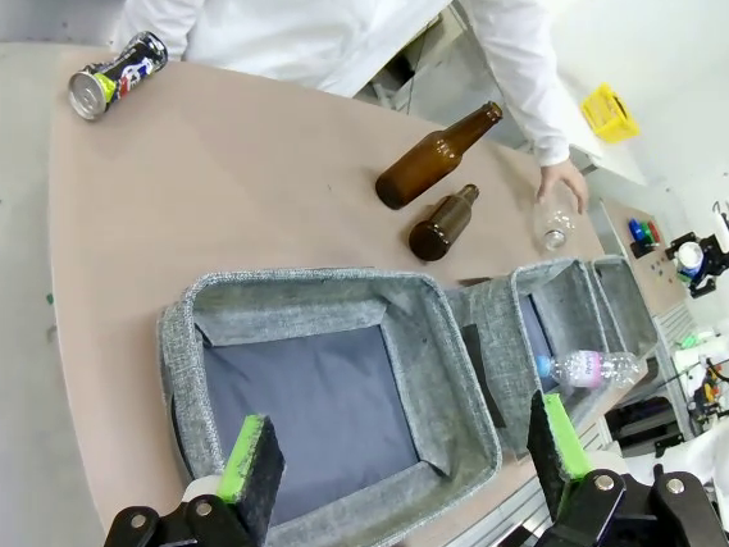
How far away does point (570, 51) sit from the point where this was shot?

The camera is 6.9 feet from point (570, 51).

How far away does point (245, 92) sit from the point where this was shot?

The camera is 1.8 feet from point (245, 92).

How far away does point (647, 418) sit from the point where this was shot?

The camera is 6.9 feet from point (647, 418).

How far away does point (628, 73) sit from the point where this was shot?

The camera is 7.6 feet from point (628, 73).

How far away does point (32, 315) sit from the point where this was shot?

The camera is 3.3 feet from point (32, 315).

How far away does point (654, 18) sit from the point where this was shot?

The camera is 6.2 feet from point (654, 18).

